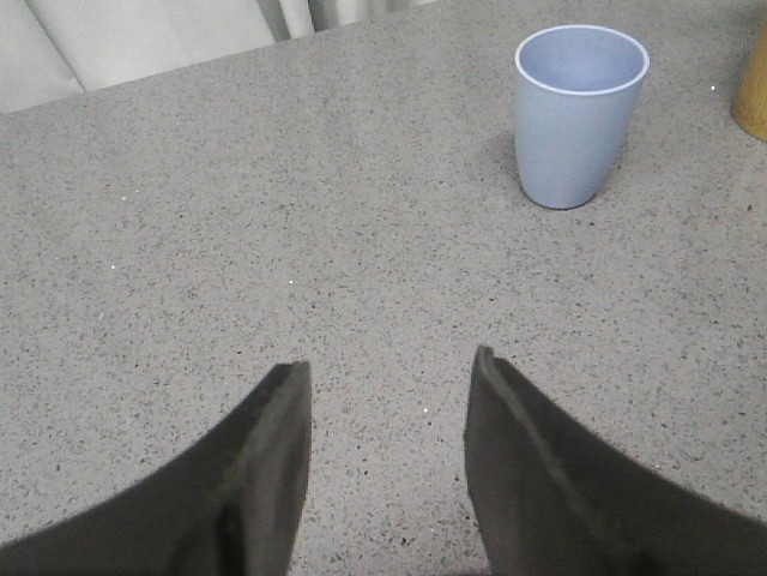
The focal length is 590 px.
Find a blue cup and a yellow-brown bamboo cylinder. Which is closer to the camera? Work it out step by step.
Blue cup: pixel (581, 72), depth ≈ 40.2 cm
Yellow-brown bamboo cylinder: pixel (749, 111), depth ≈ 45.0 cm
Depths: 40.2 < 45.0
Answer: blue cup
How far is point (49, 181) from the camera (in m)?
0.505
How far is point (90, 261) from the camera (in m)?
0.439
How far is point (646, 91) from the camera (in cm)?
50.5
